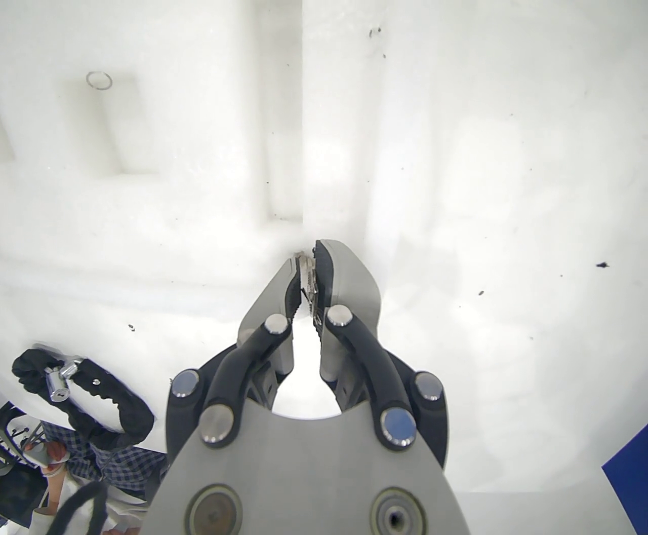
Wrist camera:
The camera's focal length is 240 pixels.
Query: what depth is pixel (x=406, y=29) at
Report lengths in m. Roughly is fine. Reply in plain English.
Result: Pixel (x=406, y=29) sits 0.08 m from the camera.
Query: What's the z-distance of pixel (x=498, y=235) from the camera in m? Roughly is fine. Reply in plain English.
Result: From the lens, pixel (x=498, y=235) is about 0.15 m away.
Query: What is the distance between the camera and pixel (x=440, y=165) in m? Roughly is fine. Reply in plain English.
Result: The distance from the camera to pixel (x=440, y=165) comes out to 0.13 m.
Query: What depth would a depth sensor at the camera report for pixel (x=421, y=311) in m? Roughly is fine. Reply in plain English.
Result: The estimated depth of pixel (x=421, y=311) from the camera is 0.18 m.
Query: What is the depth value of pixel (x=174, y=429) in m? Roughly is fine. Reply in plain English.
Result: From where the picture was taken, pixel (x=174, y=429) is about 0.06 m away.
